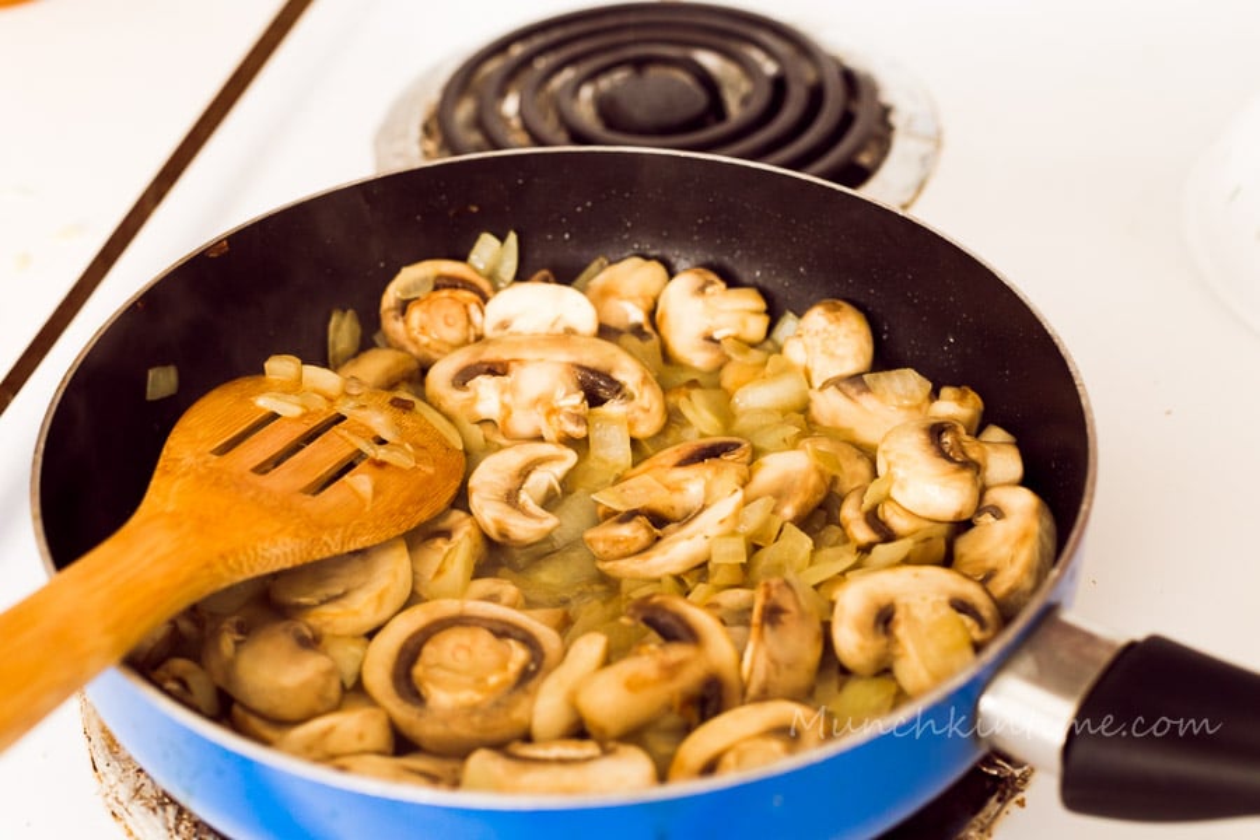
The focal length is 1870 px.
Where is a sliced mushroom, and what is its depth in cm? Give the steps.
Pixel: (546, 384)
Edge pixels: (426, 381), (664, 395)
Size in the image = sqrt((664 - 426)^2 + (395 - 381)^2) = 238 px
True size: about 6.8 cm
Distance = focal length * true size / size in the image = 1870 * 6.8 / 238 = 53.4 cm
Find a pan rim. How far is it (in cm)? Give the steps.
Pixel: (660, 793)
Edge pixels: (38, 532), (1080, 541)
Size in the image = sqrt((1080 - 38)^2 + (541 - 532)^2) = 1042 px
True size: about 21.6 cm
Distance = focal length * true size / size in the image = 1870 * 21.6 / 1042 = 38.8 cm
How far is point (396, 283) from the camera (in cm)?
56.8
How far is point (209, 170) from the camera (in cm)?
62.3
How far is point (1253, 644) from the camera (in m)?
0.49
